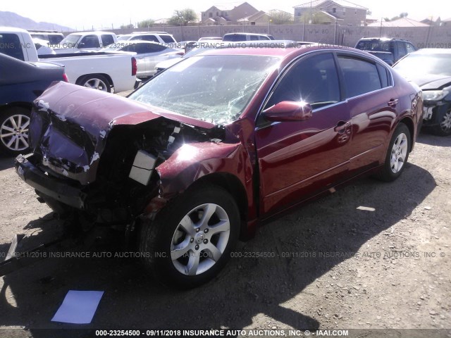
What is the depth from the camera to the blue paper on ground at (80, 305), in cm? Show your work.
Edge pixels: (51, 320), (103, 291)
Real size parallel to the image plane ≈ 41.6 cm
Apparent size = √((103 - 51)² + (320 - 291)²) = 60 px
Focal length ≈ 380 px
Depth = focal length × real size / apparent size = 380 × 41.6 / 60 = 263.5 cm
